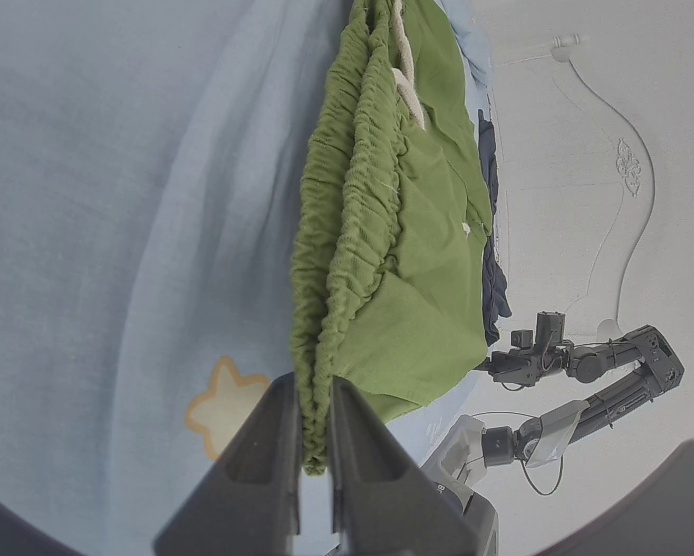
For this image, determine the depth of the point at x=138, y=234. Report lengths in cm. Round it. Roughly 6 centimeters
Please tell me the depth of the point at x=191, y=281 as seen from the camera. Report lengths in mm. Roughly 74 millimeters
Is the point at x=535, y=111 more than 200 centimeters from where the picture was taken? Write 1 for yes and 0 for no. 0
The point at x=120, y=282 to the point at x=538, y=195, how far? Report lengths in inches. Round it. Roughly 48 inches
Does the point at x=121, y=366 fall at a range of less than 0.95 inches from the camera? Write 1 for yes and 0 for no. 0
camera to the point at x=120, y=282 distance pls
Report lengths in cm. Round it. Roughly 6 centimeters
